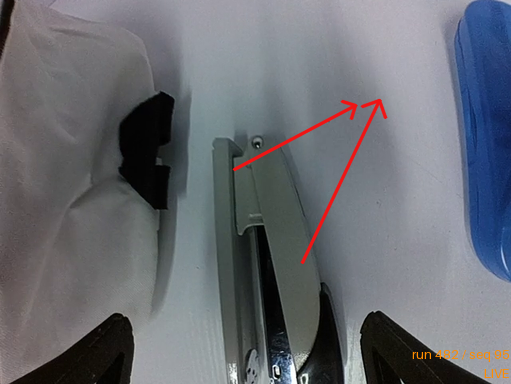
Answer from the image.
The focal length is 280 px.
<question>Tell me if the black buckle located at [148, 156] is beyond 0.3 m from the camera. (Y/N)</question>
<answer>N</answer>
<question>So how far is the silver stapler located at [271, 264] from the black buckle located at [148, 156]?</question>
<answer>0.089 m</answer>
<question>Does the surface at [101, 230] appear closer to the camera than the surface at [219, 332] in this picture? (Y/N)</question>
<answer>Y</answer>
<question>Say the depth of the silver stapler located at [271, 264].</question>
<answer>0.134 m</answer>
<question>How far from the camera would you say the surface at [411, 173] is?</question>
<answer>0.133 m</answer>
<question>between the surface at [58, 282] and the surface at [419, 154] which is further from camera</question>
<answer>The surface at [419, 154]</answer>
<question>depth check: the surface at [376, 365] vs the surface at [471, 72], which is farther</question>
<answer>The surface at [471, 72]</answer>
